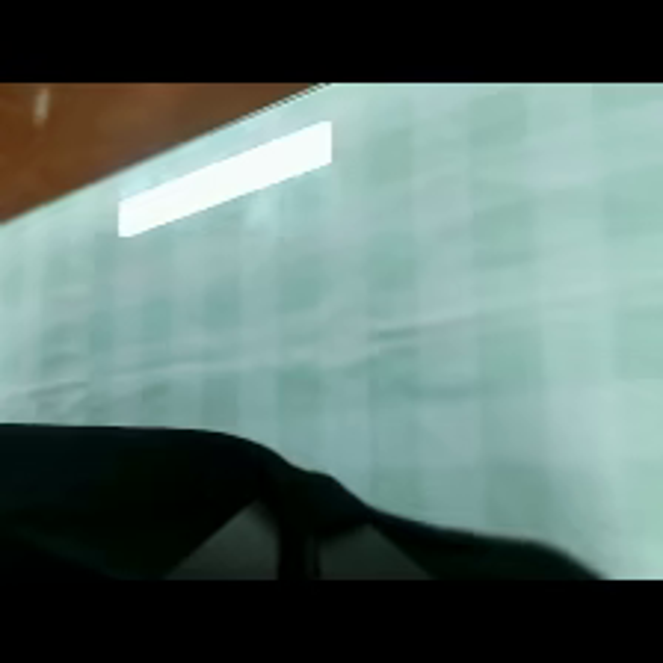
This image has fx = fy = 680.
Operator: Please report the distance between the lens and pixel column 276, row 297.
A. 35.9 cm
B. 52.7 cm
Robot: B. 52.7 cm
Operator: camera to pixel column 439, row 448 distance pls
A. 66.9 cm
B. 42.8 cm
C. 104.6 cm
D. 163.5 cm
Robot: B. 42.8 cm
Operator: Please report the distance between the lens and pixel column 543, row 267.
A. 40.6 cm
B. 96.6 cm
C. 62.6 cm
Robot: A. 40.6 cm
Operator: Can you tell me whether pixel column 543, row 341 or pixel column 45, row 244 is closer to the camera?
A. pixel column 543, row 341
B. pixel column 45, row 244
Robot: A. pixel column 543, row 341
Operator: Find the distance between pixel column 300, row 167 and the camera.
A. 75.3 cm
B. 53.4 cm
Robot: B. 53.4 cm
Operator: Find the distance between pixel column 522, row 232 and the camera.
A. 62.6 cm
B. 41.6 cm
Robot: B. 41.6 cm
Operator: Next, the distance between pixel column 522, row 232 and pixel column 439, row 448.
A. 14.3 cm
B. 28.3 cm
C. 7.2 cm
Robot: A. 14.3 cm
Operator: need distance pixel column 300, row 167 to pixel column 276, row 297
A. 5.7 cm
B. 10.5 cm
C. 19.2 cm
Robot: B. 10.5 cm
